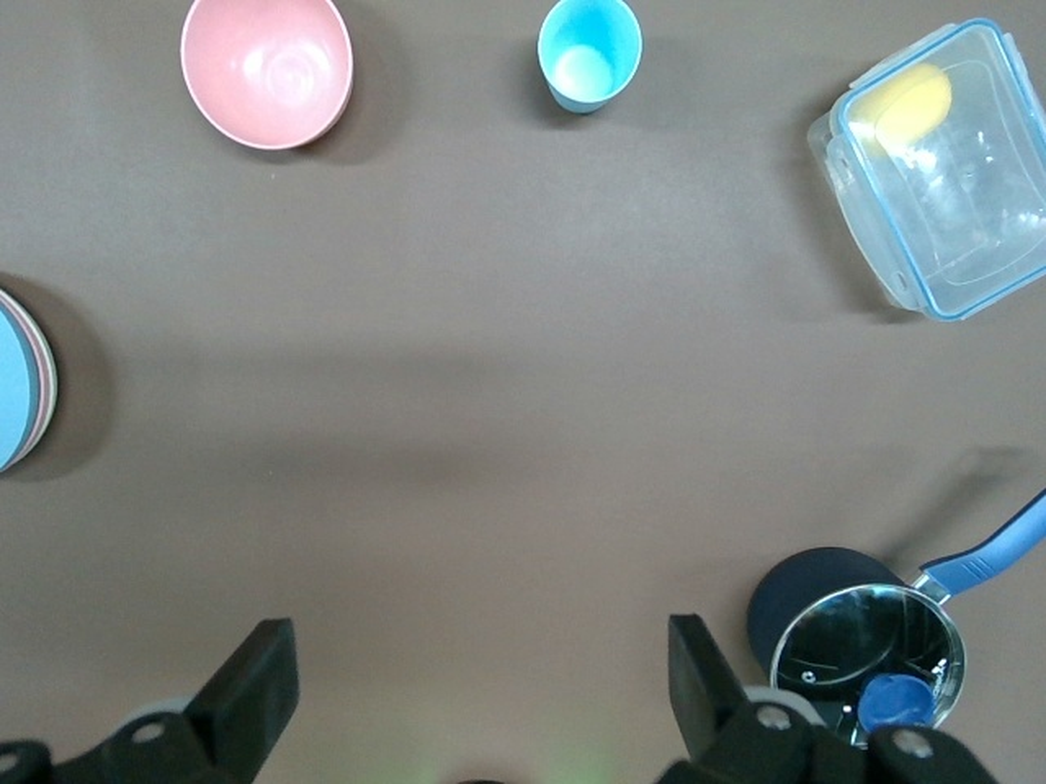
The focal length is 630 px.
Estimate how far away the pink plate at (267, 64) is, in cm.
50.9
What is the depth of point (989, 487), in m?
0.606
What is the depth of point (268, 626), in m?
0.141
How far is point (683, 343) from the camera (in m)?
0.586
